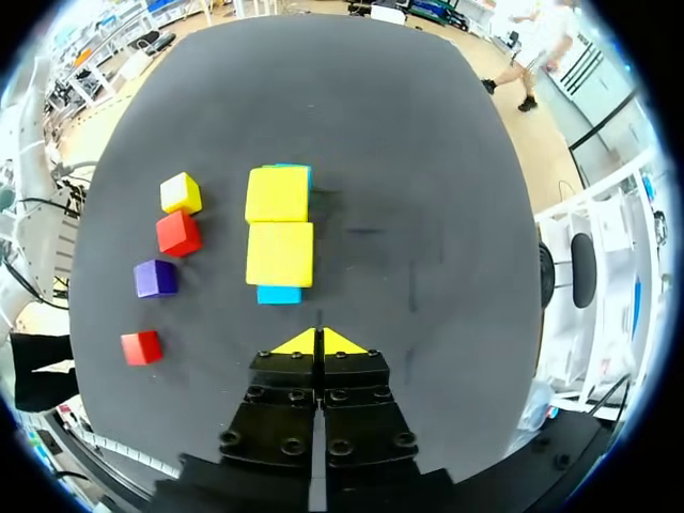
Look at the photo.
estimated depth of the surface at (167, 119) - 21.9 centimetres.
estimated depth of the surface at (513, 181) - 22.5 centimetres.
estimated depth of the surface at (347, 274) - 19.1 centimetres.
estimated depth of the surface at (191, 192) - 17.9 centimetres.
estimated depth of the surface at (333, 151) - 21.5 centimetres.
estimated depth of the surface at (465, 83) - 26.2 centimetres.
